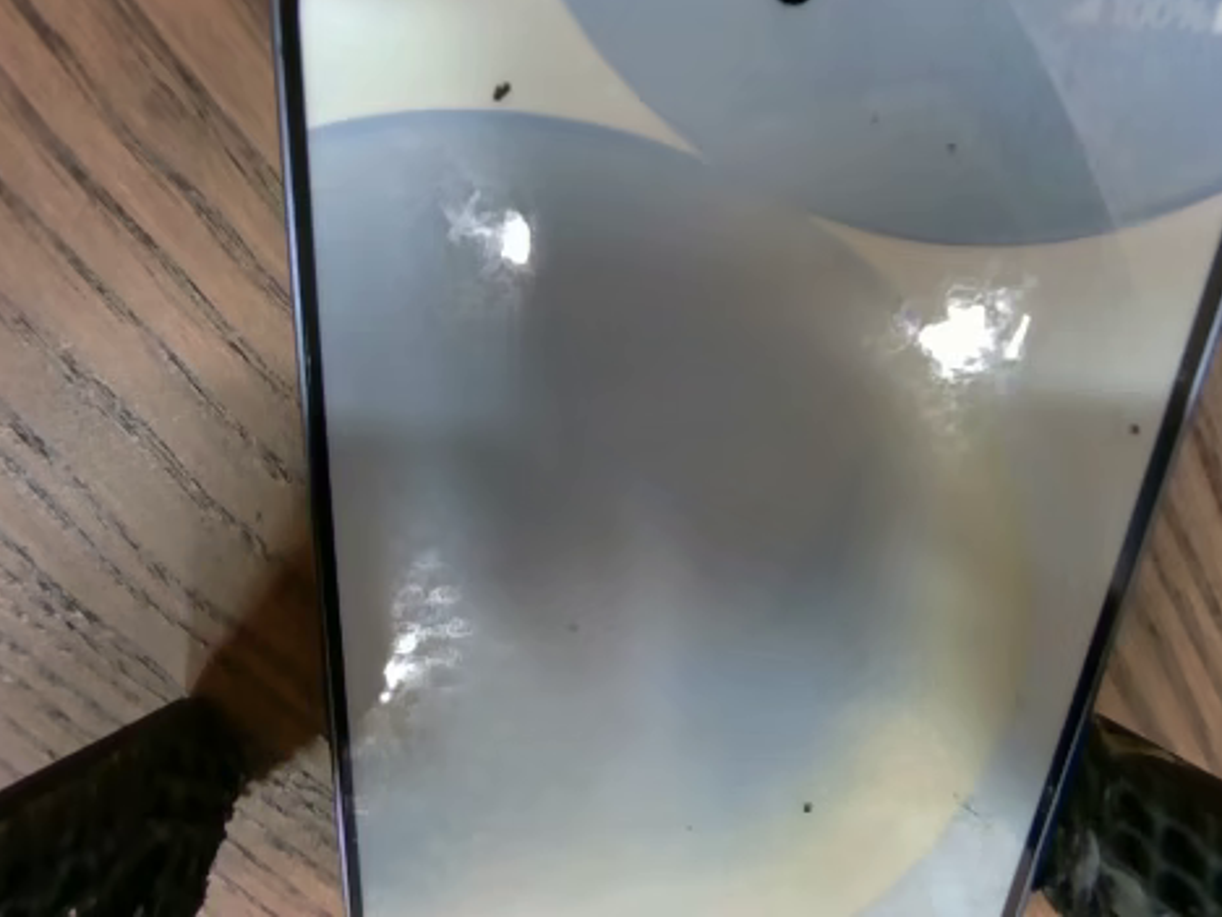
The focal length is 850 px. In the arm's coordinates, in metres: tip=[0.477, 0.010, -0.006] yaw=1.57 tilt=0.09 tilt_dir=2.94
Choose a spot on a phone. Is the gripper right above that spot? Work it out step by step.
Phone: at (771, 246)
Going straight down, the gripper lands at: (633, 749)
Offset right in the image ≈ 0.011 m
Offset up in the image ≈ 0.056 m
Image right, in the arm's axes = (cos(yaw), sin(yaw)) = (cos(1.57), sin(1.57)) = (0.001, 1.000)
Image up, in the arm's axes = (-sin(yaw), cos(yaw)) = (-1.000, 0.001)
Move = offset right · image right + offset up · image up = 0.011 · (0.001, 1.000) + 0.056 · (-1.000, 0.001) = (-0.056, 0.011) m
New position = tip + move = (0.477, 0.010) + (-0.056, 0.011) = (0.421, 0.021) m
Distance to move = √((-0.056)² + 0.011²) = 0.057 m
Lined up (within 0.02 m)? 0.057 ≥ 0.02, so no
